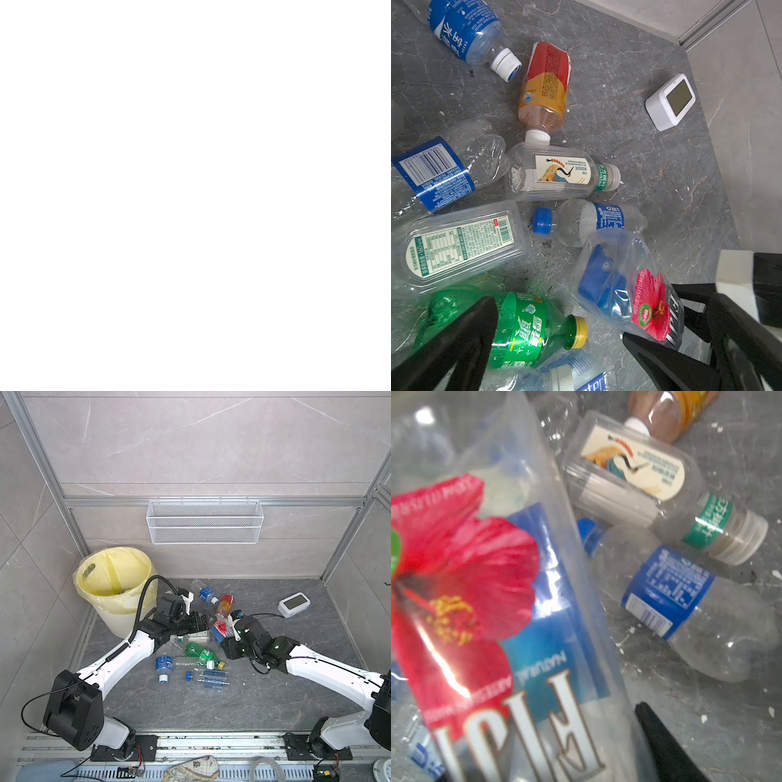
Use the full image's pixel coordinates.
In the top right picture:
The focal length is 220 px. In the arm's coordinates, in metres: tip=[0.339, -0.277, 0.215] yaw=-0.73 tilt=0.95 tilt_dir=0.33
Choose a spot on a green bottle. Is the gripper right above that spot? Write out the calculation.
Green bottle: pixel (524, 325)
Going straight down, the gripper lands at: (500, 283)
Gap right in the image: about 0.012 m
Gap up in the image: about -0.032 m
Image right, in the arm's axes = (cos(yaw), sin(yaw)) = (cos(-0.73), sin(-0.73)) = (0.745, -0.667)
Image up, in the arm's axes = (-sin(yaw), cos(yaw)) = (0.667, 0.745)
Move = gap right * image right + gap up * image up = 0.012 * (0.745, -0.667) + (-0.032) * (0.667, 0.745) = (-0.012, -0.032) m
New position = tip + move = (0.339, -0.277) + (-0.012, -0.032) = (0.327, -0.309) m
Distance to move = sqrt((-0.012)^2 + (-0.032)^2) = 0.034 m
Lined up (within 0.02 m)? 0.034 >= 0.02, so no
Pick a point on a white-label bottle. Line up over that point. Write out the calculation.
White-label bottle: pixel (456, 242)
Going straight down, the gripper lands at: (500, 283)
Gap right in the image: about -0.052 m
Gap up in the image: about 0.035 m
Image right, in the arm's axes = (cos(yaw), sin(yaw)) = (cos(-0.73), sin(-0.73)) = (0.745, -0.667)
Image up, in the arm's axes = (-sin(yaw), cos(yaw)) = (0.667, 0.745)
Move = gap right * image right + gap up * image up = -0.052 * (0.745, -0.667) + 0.035 * (0.667, 0.745) = (-0.015, 0.061) m
New position = tip + move = (0.339, -0.277) + (-0.015, 0.061) = (0.324, -0.216) m
Distance to move = sqrt((-0.015)^2 + 0.061^2) = 0.063 m
Lined up to begin with (within 0.02 m)? 0.063 >= 0.02, so no
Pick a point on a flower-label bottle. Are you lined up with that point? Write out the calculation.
Flower-label bottle: pixel (632, 297)
Going straight down, the gripper lands at: (500, 283)
Gap right in the image: about 0.052 m
Gap up in the image: about -0.002 m
Image right, in the arm's axes = (cos(yaw), sin(yaw)) = (cos(-0.73), sin(-0.73)) = (0.745, -0.667)
Image up, in the arm's axes = (-sin(yaw), cos(yaw)) = (0.667, 0.745)
Move = gap right * image right + gap up * image up = 0.052 * (0.745, -0.667) + (-0.002) * (0.667, 0.745) = (0.037, -0.036) m
New position = tip + move = (0.339, -0.277) + (0.037, -0.036) = (0.376, -0.313) m
Distance to move = sqrt(0.037^2 + (-0.036)^2) = 0.052 m
Lined up (within 0.02 m)? 0.052 >= 0.02, so no
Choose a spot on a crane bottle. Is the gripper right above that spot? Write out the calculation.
Crane bottle: pixel (558, 171)
Going straight down, the gripper lands at: (500, 283)
Gap right in the image: about 0.032 m
Gap up in the image: about 0.112 m
Image right, in the arm's axes = (cos(yaw), sin(yaw)) = (cos(-0.73), sin(-0.73)) = (0.745, -0.667)
Image up, in the arm's axes = (-sin(yaw), cos(yaw)) = (0.667, 0.745)
Move = gap right * image right + gap up * image up = 0.032 * (0.745, -0.667) + 0.112 * (0.667, 0.745) = (0.099, 0.062) m
New position = tip + move = (0.339, -0.277) + (0.099, 0.062) = (0.438, -0.215) m
Distance to move = sqrt(0.099^2 + 0.062^2) = 0.117 m
Lined up (within 0.02 m)? 0.117 >= 0.02, so no
